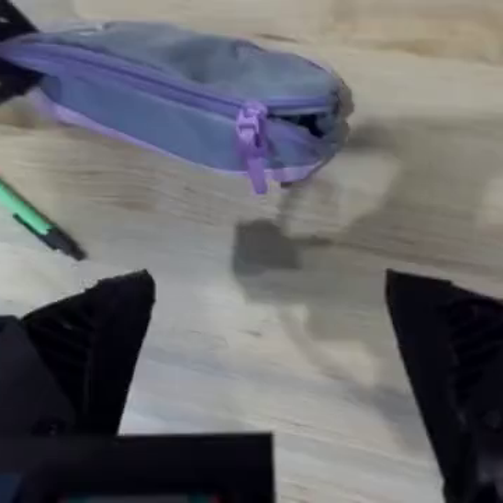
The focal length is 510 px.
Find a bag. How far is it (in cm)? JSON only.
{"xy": [220, 102], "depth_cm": 27.2}
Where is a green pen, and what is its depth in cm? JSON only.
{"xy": [49, 232], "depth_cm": 38.8}
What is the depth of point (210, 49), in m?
0.298
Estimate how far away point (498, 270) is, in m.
0.343
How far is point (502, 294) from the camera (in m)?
0.345
